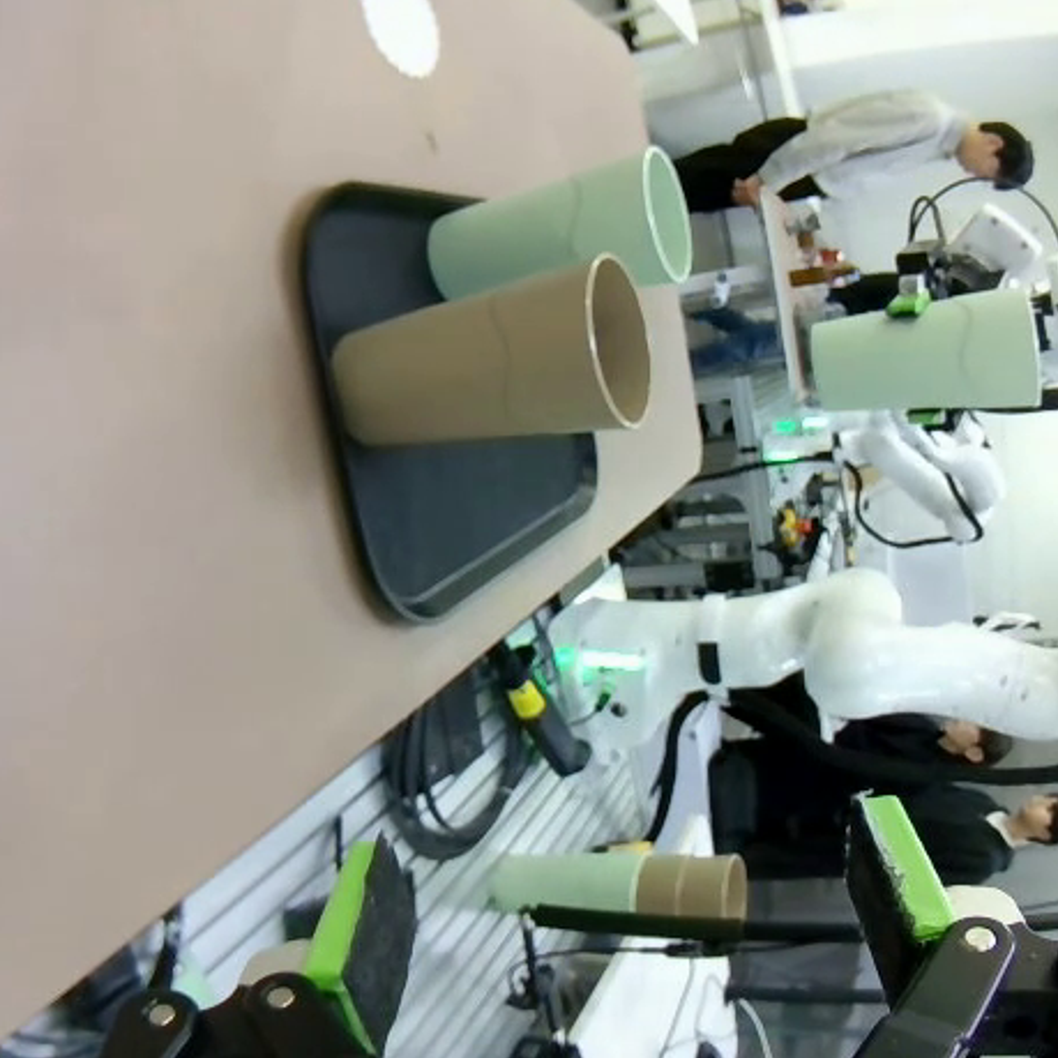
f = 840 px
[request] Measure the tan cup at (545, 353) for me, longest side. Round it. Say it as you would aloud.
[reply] Sixteen centimetres.
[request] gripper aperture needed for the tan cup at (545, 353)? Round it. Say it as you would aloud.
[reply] Seven centimetres.
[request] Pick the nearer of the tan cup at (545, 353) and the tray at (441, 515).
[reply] The tan cup.
